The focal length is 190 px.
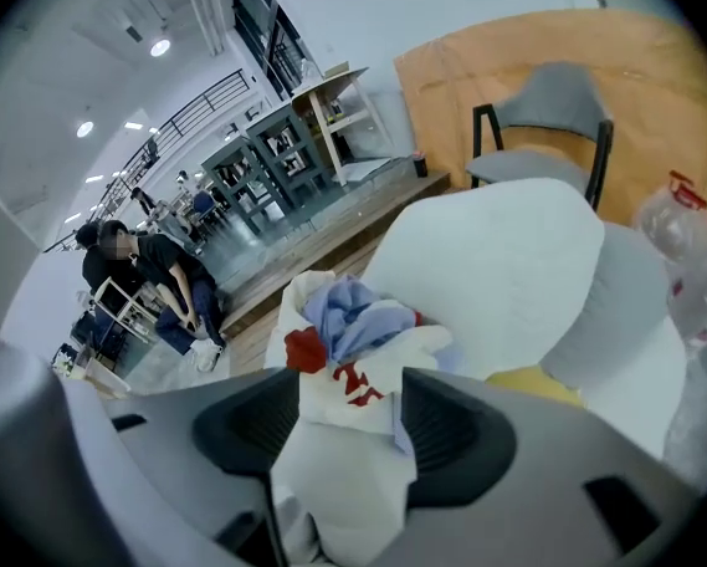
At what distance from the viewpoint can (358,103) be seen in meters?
1.182

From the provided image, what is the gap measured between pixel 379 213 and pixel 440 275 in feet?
2.533

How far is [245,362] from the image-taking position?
746mm

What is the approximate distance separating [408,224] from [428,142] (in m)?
1.045

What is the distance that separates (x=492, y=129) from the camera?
453 mm

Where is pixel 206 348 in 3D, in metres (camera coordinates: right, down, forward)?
(-0.807, 0.369, 0.839)

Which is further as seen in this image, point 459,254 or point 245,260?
point 245,260

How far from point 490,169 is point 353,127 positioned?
4.728 ft

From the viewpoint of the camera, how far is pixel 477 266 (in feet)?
0.677

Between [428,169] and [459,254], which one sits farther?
[428,169]

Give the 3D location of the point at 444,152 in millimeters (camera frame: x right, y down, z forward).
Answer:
(515, -730, 855)

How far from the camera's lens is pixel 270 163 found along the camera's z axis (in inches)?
40.52

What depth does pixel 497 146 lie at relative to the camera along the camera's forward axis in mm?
493

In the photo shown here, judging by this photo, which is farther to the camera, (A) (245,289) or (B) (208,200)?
(B) (208,200)

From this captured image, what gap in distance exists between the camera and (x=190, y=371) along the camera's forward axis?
861mm

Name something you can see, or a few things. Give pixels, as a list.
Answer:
- cloth [354,333]

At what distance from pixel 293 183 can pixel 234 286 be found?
31.57 inches

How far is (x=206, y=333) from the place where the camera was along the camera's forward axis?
2.900ft
